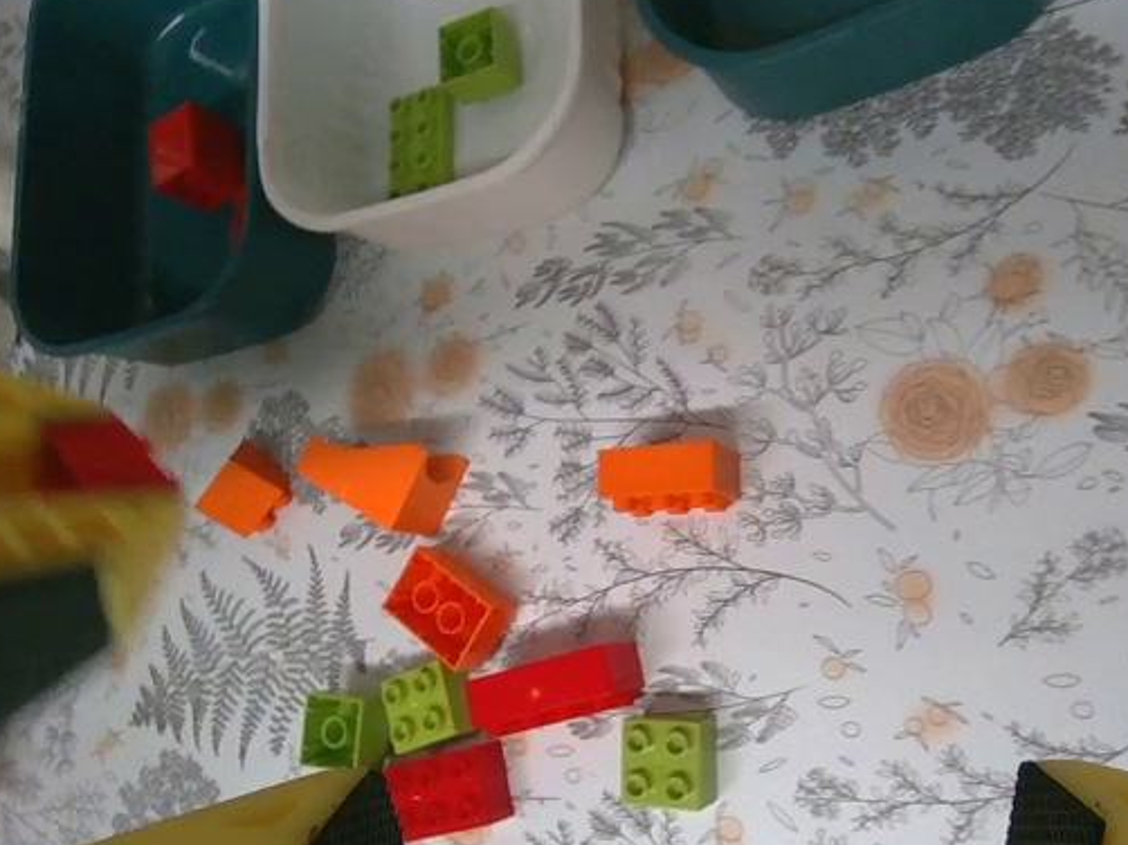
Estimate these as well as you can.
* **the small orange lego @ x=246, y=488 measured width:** 0.032 meters
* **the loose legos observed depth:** 0.332 meters
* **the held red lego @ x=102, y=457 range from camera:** 0.232 meters
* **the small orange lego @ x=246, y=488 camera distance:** 0.417 meters
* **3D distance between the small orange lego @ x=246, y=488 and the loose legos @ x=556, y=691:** 0.198 meters
